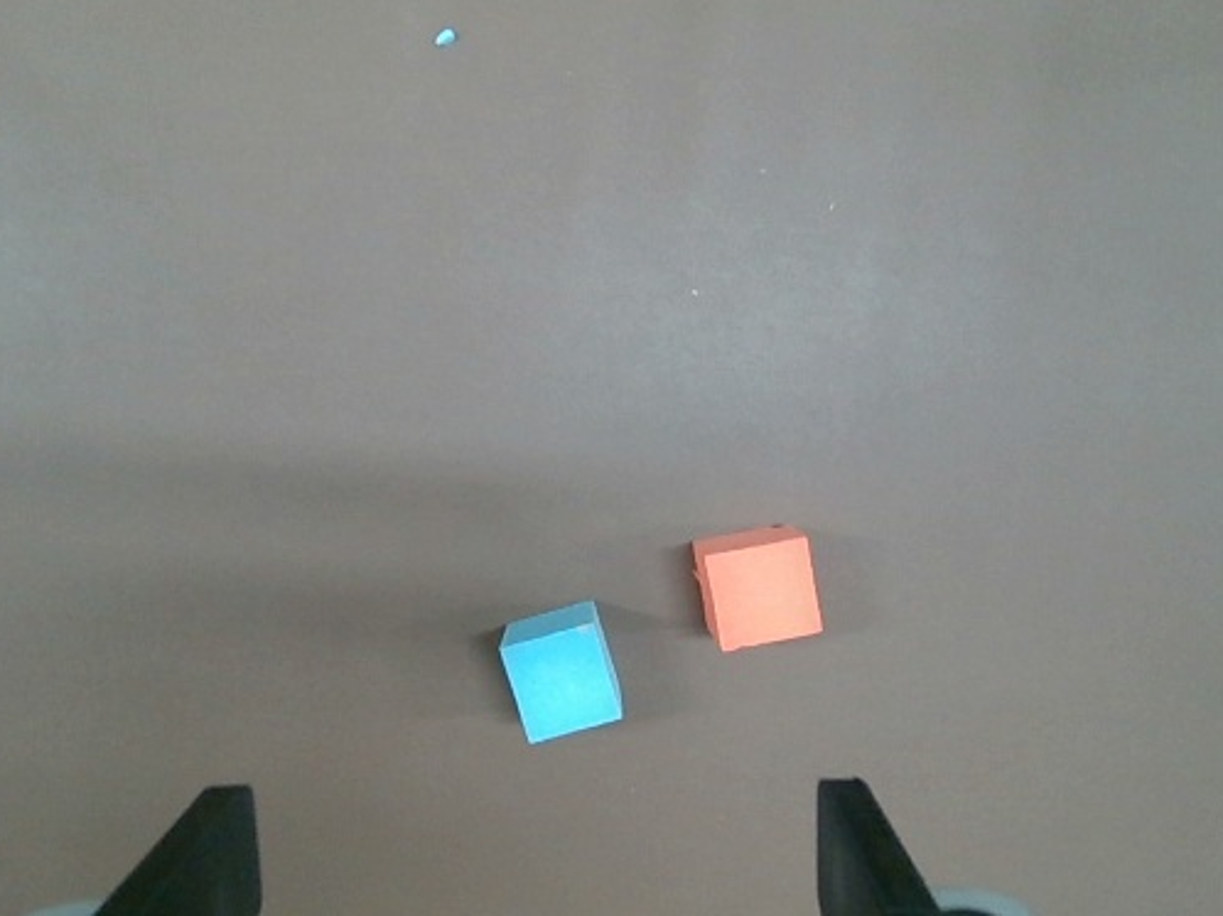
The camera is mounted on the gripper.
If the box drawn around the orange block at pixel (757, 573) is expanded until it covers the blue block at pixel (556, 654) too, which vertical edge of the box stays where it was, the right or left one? Right.
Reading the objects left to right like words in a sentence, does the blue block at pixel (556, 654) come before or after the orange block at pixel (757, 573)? Before.
